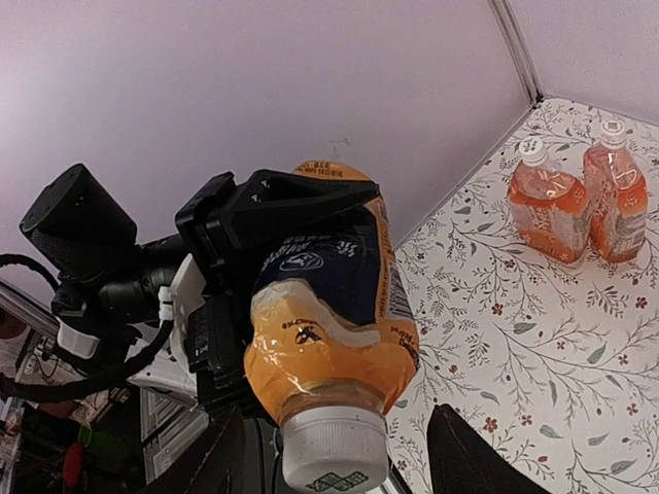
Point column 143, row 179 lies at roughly 0.463 metres from the camera.
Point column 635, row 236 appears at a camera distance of 0.308 metres.
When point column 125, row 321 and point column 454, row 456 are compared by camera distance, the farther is point column 125, row 321.
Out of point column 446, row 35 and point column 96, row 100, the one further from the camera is point column 446, row 35.
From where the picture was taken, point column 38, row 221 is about 0.151 metres away.
